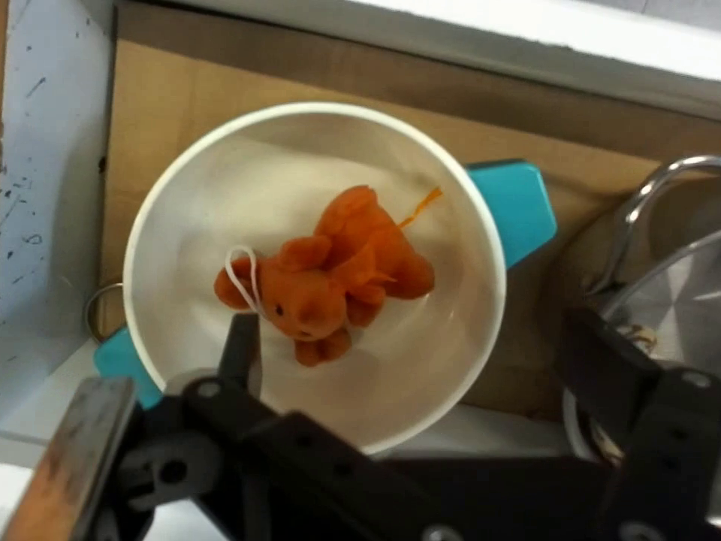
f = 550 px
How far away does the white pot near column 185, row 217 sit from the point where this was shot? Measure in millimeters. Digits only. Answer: 206
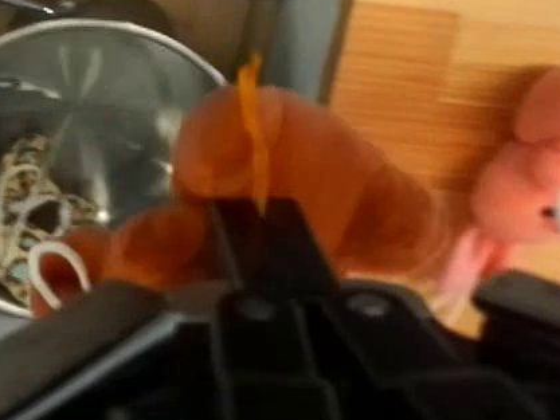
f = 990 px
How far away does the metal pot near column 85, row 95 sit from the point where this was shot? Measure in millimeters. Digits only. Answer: 377
